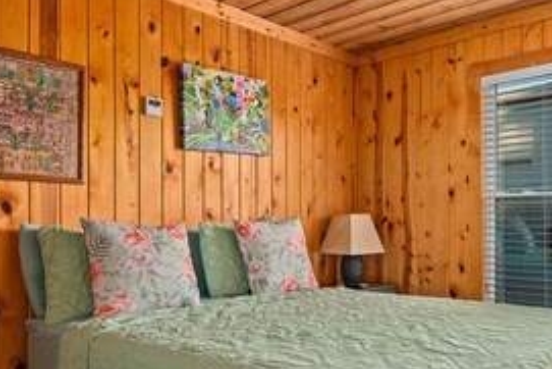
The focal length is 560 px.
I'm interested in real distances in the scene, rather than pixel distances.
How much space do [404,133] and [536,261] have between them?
128 centimetres

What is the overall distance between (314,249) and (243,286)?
1037 millimetres

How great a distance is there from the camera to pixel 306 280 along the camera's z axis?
3.08 metres

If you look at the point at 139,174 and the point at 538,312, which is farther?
the point at 139,174

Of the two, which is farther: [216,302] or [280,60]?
[280,60]

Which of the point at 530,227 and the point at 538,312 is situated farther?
the point at 530,227

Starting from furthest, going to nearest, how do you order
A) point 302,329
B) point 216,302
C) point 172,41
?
point 172,41 → point 216,302 → point 302,329

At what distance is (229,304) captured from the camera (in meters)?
2.51

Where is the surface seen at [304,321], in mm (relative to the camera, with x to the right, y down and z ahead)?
(120, 525, 2134)

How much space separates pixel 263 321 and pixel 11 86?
1.52 m

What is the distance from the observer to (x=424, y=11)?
11.3ft

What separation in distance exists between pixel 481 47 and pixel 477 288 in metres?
1.54

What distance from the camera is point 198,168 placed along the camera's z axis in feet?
10.8

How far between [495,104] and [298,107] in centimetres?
130

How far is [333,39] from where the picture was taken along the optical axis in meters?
4.02

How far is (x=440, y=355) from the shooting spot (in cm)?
156

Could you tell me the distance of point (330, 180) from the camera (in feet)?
13.3

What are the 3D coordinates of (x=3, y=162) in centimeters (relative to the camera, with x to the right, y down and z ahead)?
(-115, -9, 261)

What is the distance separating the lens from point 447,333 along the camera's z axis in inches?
72.5

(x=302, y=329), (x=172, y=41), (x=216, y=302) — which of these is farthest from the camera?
(x=172, y=41)

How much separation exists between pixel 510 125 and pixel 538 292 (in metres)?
1.05

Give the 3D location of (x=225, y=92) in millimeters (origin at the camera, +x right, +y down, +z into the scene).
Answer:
(-271, -526, 3398)

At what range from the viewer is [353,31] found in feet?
12.6
